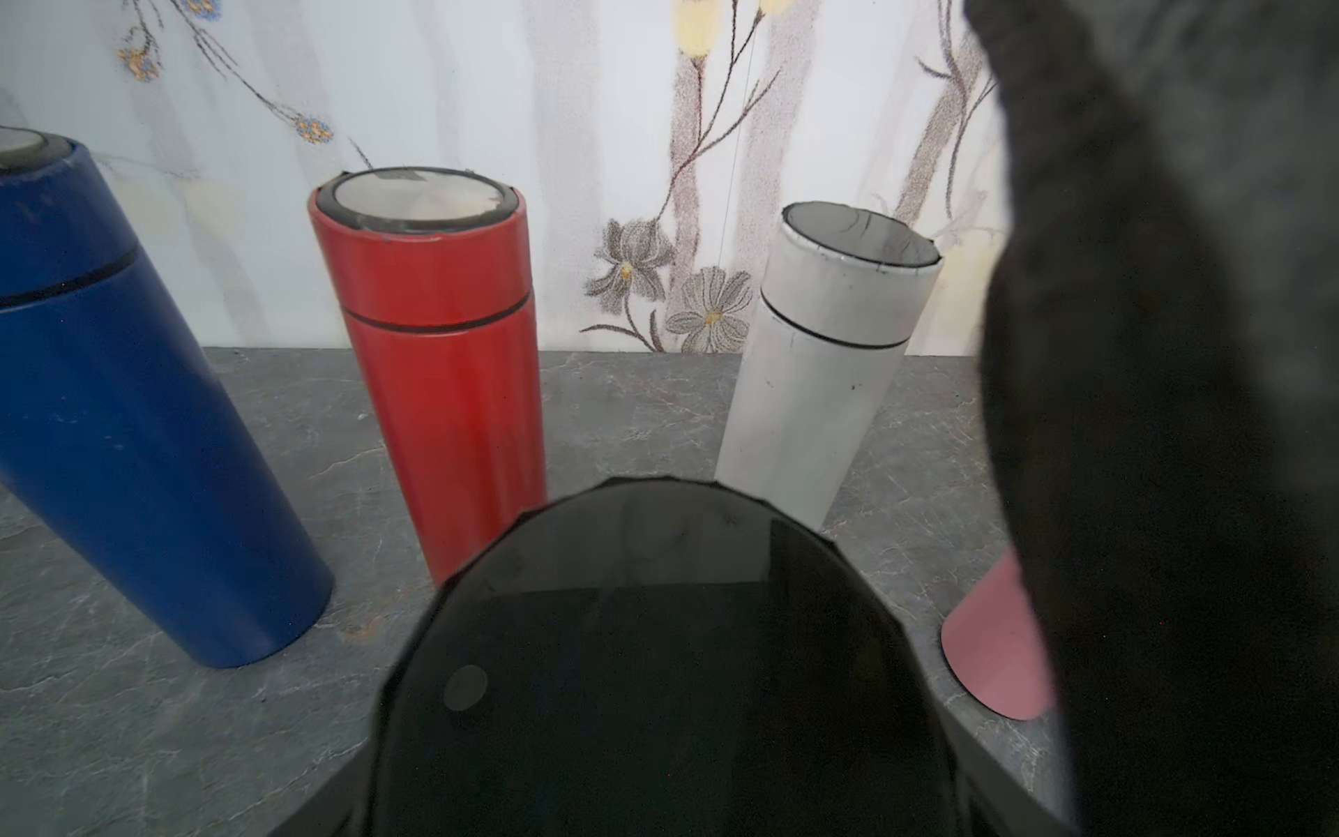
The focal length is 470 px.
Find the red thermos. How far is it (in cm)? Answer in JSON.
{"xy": [443, 376], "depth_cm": 15.2}
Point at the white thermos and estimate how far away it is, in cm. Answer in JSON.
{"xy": [812, 376], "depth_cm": 18.1}
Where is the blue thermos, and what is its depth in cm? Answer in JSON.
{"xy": [130, 448], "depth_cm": 16.1}
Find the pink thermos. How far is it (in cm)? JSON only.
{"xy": [993, 644], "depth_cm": 25.9}
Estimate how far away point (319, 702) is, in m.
0.230
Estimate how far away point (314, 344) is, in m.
0.453
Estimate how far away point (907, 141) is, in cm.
45.8
